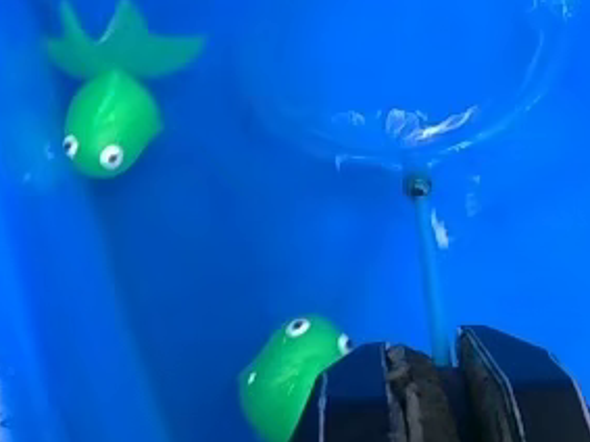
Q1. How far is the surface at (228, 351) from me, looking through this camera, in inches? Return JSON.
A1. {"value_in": 6.1}

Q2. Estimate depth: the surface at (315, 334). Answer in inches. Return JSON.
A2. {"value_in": 5.8}

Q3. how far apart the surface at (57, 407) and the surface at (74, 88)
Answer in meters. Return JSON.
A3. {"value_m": 0.086}

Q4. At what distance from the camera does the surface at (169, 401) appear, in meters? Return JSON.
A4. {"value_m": 0.146}

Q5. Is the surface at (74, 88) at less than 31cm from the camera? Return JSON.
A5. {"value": true}

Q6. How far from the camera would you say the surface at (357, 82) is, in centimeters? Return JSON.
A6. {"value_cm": 18.1}

